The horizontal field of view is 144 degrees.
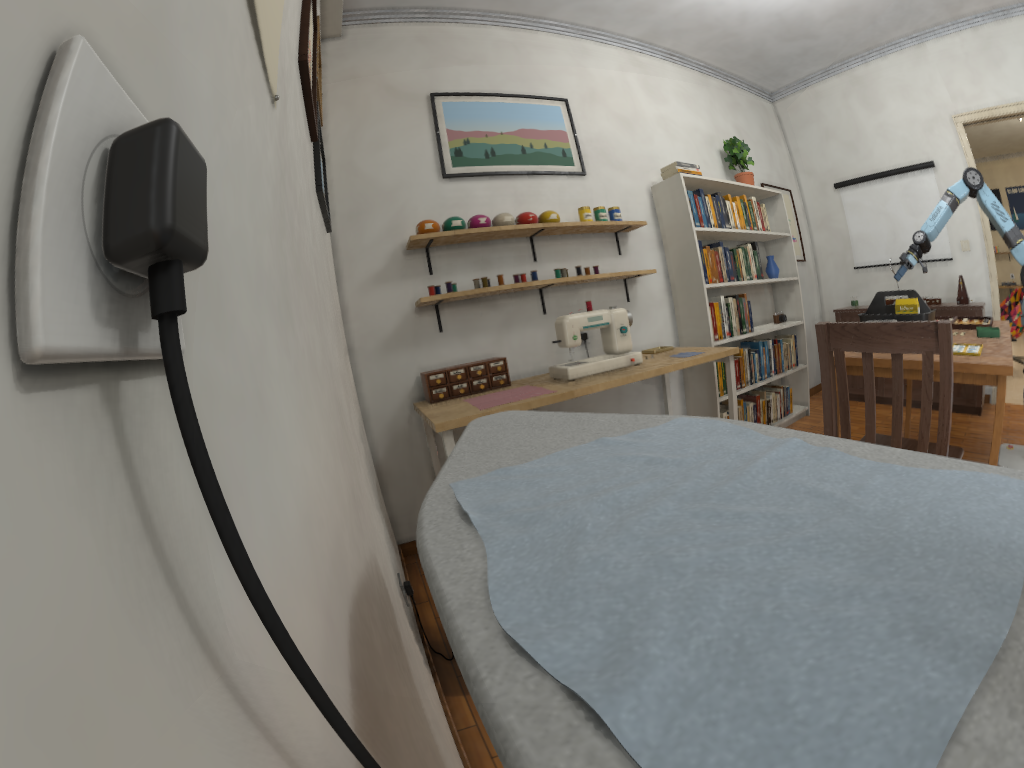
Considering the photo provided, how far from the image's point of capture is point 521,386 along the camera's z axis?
1.790m

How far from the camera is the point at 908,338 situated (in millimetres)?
632

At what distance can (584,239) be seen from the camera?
213.9 centimetres

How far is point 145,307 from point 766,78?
445.1cm

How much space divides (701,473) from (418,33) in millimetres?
2613

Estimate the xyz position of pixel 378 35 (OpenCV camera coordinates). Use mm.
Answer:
(-756, -1972, 1617)

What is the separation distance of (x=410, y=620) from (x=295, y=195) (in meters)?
1.108

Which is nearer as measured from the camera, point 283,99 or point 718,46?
point 283,99

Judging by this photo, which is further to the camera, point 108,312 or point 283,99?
point 283,99

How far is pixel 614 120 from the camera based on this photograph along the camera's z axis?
2.169 metres

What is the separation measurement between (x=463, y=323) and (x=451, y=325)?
0.060 metres

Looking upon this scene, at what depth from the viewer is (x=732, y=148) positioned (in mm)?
2354

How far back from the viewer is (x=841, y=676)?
8.9 centimetres

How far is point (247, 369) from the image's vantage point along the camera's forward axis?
0.714ft

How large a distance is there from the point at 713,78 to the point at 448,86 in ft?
7.950

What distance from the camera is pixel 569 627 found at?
17.0 centimetres

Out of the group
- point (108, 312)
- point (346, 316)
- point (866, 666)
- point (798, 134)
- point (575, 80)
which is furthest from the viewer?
point (798, 134)

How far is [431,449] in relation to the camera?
1.852 metres

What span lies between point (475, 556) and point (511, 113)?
233.0cm

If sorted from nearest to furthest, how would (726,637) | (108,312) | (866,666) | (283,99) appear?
(108,312), (866,666), (726,637), (283,99)

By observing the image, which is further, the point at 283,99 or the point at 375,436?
the point at 375,436

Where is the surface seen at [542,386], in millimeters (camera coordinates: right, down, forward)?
(127, 10, 1687)

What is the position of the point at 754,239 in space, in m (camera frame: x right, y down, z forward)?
(1.833, -1.092, 2.564)
